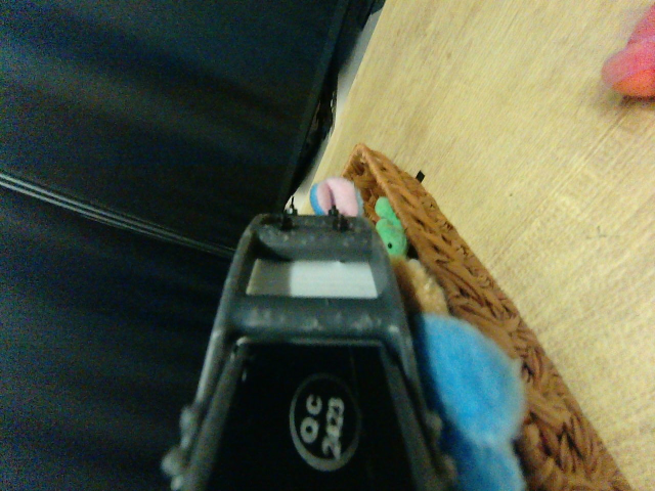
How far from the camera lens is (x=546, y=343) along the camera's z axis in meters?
0.16

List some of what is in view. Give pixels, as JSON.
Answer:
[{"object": "blurred red toy", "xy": [631, 61]}, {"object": "green toy", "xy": [388, 231]}, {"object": "wicker basket", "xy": [512, 326]}, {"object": "blue plush toy", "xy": [467, 394]}]
